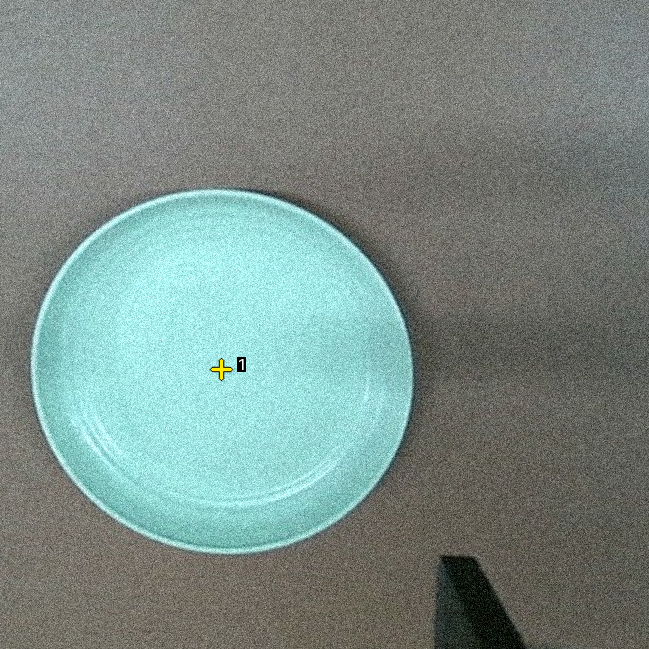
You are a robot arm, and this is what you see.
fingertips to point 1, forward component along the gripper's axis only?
~0.248 meters
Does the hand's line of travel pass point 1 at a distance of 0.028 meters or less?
Yes
